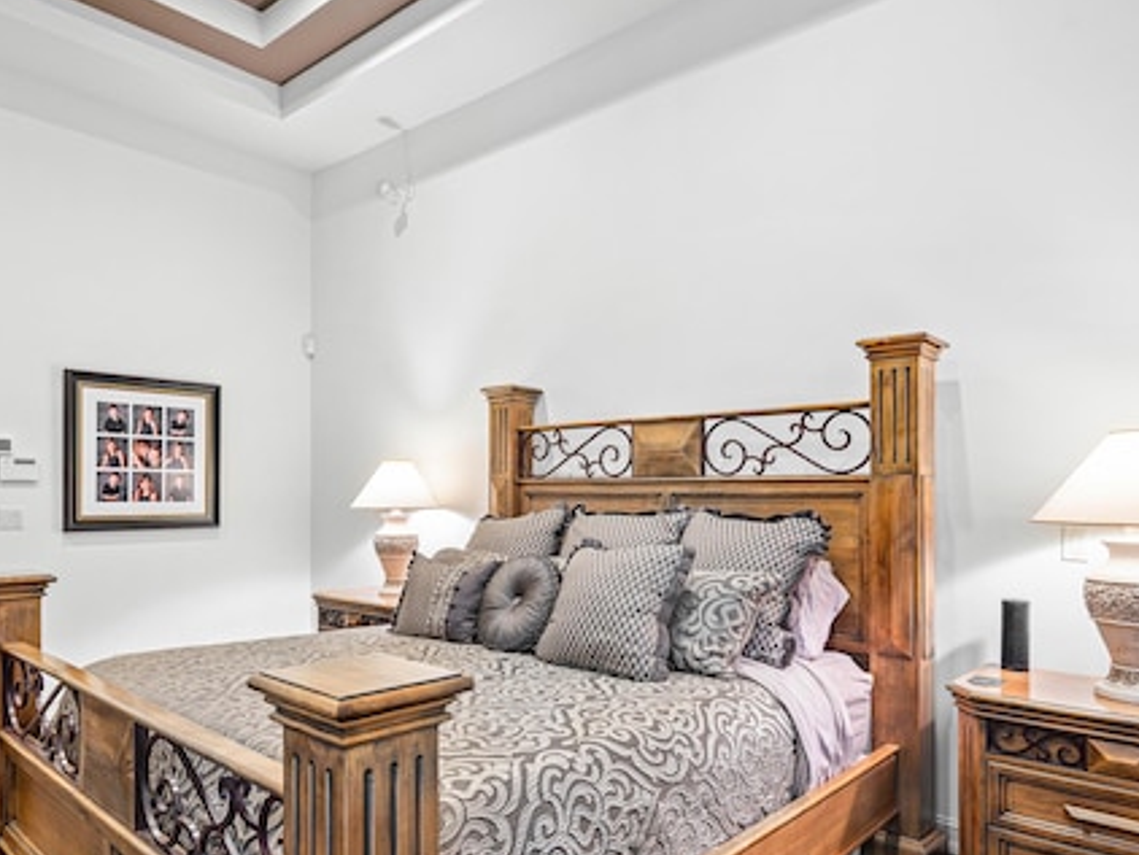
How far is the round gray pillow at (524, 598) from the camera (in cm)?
277.1
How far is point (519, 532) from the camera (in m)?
3.28
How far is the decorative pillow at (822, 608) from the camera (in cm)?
271.1
